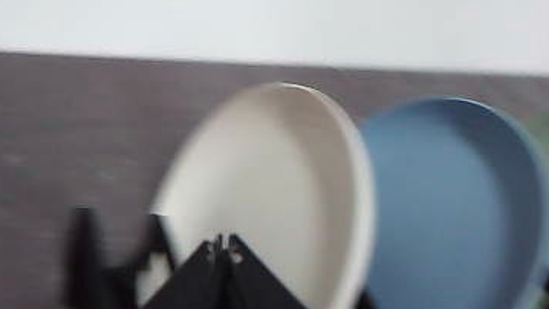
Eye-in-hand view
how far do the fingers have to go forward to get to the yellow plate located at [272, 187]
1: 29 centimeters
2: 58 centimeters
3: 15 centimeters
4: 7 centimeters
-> 1
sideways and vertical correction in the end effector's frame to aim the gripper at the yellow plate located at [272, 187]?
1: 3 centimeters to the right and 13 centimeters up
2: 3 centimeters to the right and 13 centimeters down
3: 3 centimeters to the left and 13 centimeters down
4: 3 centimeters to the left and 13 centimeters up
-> 2
